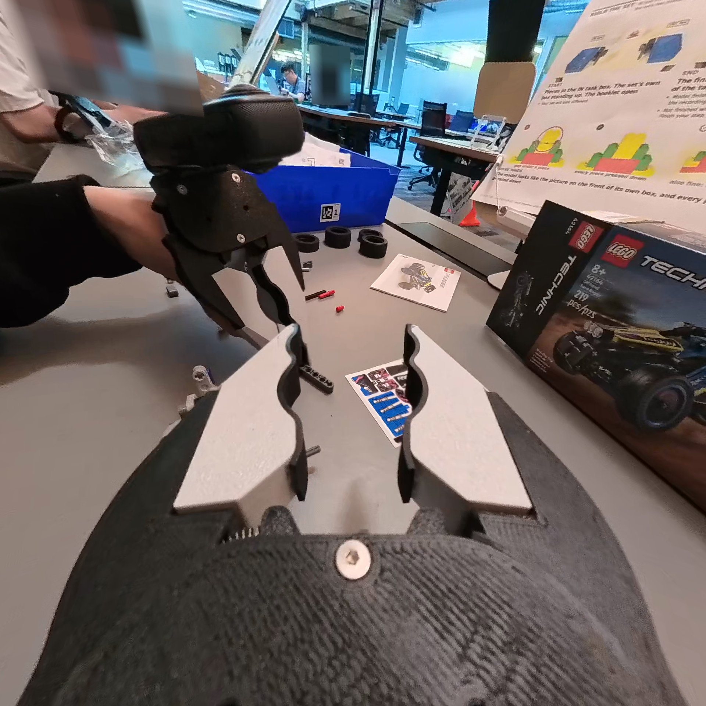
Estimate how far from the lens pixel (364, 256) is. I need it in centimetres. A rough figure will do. The depth is 48 cm.
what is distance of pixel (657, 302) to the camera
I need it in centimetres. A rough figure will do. Its depth is about 21 cm.
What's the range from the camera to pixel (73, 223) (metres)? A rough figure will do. 0.20 m or so.
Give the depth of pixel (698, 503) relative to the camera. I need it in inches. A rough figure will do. The camera is 8 in from pixel (698, 503).
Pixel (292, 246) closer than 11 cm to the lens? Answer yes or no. No.
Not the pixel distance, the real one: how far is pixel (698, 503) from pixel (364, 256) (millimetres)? Around 436 mm.
